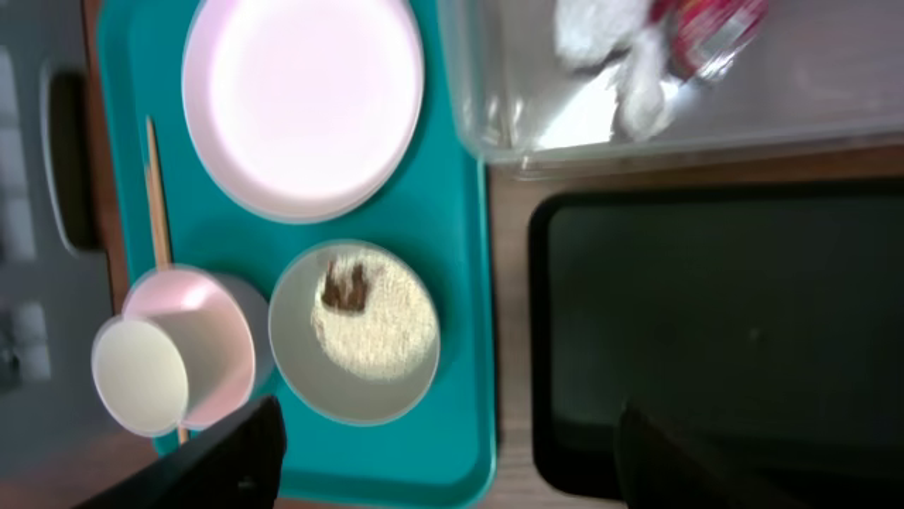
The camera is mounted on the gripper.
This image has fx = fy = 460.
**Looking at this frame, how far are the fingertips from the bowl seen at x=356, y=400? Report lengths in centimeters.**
24.9 cm.

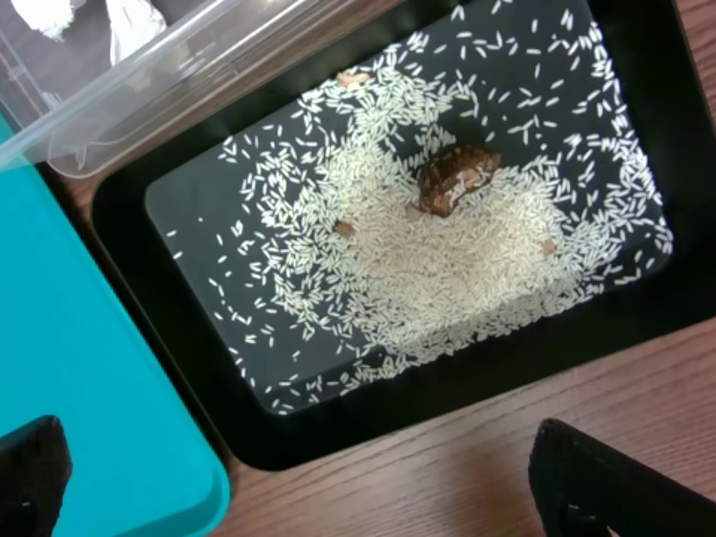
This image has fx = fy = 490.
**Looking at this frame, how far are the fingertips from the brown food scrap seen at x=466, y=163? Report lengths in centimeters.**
17.6 cm.

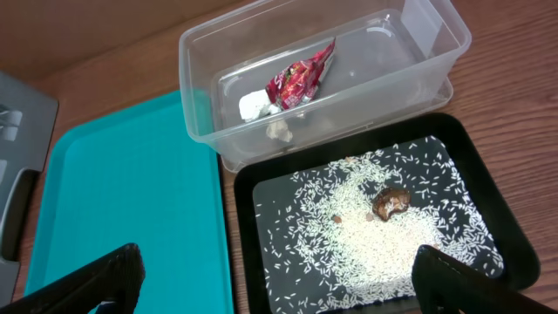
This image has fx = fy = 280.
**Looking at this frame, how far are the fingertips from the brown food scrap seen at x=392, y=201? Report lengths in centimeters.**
25.6 cm.

